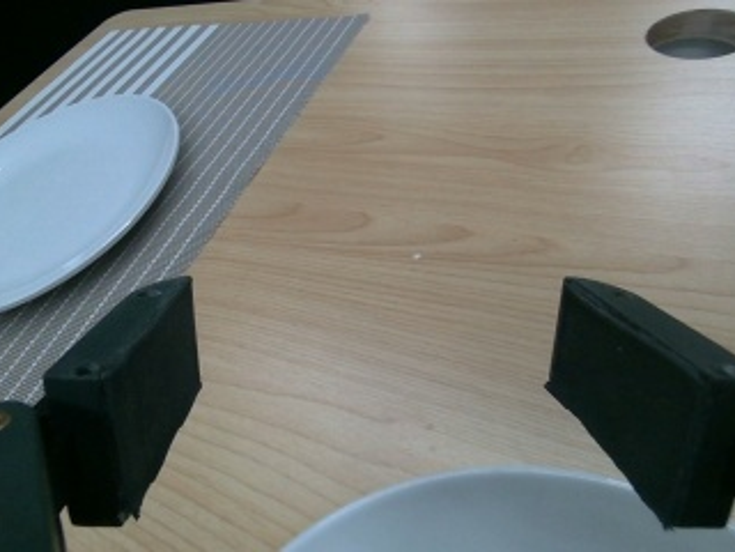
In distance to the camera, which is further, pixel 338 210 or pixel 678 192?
pixel 338 210

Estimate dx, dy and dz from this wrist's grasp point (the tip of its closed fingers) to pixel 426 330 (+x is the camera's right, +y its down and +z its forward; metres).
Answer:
(0.022, 0.015, 0.093)

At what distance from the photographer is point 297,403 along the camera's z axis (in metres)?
0.198

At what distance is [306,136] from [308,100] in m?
0.041

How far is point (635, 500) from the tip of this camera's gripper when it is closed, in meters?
0.084

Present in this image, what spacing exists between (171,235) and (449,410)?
184mm

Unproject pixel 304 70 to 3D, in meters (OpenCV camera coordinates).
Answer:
(-0.046, -0.149, 0.358)

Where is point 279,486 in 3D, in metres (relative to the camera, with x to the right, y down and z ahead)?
(-0.032, 0.076, 0.179)

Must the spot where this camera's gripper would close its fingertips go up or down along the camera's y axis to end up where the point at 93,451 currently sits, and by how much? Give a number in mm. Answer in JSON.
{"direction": "down", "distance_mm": 17}

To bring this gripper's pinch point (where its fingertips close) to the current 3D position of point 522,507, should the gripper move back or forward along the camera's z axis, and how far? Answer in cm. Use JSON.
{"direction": "forward", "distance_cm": 2.3}

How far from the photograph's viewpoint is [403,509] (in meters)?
0.138

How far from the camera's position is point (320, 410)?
0.194 meters

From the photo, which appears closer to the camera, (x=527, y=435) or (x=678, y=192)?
(x=527, y=435)

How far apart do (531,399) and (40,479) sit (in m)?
0.160

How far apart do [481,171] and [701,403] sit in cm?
20.1

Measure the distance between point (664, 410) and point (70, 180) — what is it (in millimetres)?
377

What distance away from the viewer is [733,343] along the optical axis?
177mm

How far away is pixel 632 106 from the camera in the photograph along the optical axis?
0.259 m

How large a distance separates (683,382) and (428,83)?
0.912 feet

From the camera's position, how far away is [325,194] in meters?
0.270

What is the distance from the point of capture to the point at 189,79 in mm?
392

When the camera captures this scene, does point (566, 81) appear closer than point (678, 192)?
No

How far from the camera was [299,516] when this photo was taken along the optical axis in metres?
0.171

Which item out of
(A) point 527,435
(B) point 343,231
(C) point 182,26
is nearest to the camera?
(A) point 527,435

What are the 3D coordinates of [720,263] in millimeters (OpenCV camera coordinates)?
(133, -5, 196)

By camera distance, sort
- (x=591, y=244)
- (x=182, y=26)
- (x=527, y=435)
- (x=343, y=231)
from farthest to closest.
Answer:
(x=182, y=26), (x=343, y=231), (x=591, y=244), (x=527, y=435)

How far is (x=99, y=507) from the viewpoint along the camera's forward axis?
0.216 feet
